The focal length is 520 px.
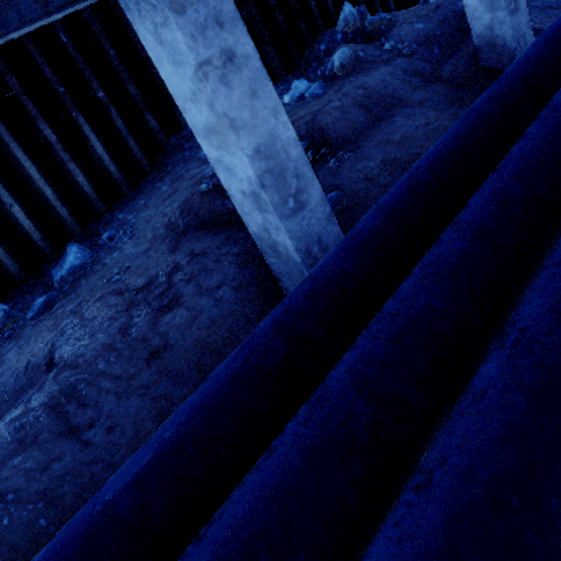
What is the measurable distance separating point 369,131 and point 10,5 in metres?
4.94

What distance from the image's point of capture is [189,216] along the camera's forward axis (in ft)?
22.5

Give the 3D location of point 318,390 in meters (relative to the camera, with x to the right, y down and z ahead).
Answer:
(0.22, 0.59, 2.96)

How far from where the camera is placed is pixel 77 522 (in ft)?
9.76

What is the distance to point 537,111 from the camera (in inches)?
197

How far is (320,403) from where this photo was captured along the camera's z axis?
2.82 meters

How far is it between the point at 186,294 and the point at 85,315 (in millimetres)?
1175

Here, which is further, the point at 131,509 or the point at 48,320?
the point at 48,320

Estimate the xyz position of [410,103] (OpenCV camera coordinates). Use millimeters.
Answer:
(1983, -2718, 7633)

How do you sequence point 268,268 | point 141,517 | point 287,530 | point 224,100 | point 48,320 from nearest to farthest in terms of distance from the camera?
point 287,530, point 141,517, point 224,100, point 268,268, point 48,320

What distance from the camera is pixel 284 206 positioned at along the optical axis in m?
4.79

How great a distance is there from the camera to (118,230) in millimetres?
7577

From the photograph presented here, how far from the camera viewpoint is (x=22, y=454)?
5082 mm

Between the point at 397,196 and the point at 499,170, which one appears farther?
the point at 397,196

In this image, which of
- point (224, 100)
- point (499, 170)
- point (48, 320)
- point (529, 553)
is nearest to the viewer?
point (529, 553)

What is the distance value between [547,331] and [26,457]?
15.1 feet

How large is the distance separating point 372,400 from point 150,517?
1323 millimetres

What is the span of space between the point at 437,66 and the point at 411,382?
7.09 metres

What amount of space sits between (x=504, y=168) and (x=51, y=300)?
17.9ft

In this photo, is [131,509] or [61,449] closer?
[131,509]

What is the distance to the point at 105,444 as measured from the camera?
16.7ft

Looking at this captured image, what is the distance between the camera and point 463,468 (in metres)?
2.17

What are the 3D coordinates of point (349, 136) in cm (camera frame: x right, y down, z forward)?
(100, -208, 723)
